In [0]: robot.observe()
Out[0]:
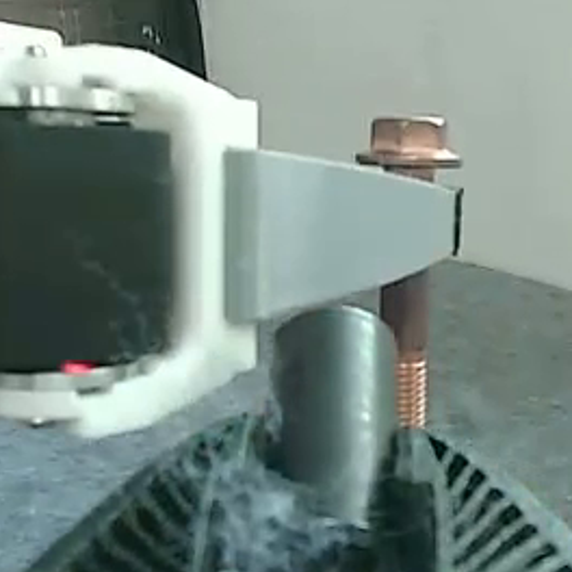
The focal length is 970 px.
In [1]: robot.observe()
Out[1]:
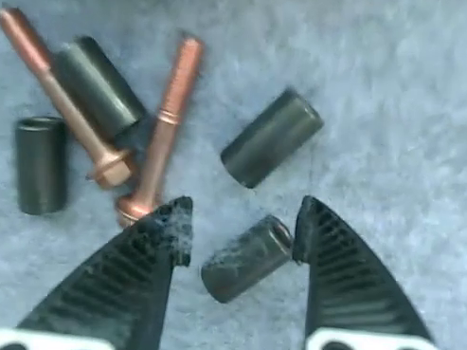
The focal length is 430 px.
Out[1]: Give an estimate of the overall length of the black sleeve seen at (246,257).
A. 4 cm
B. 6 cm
A
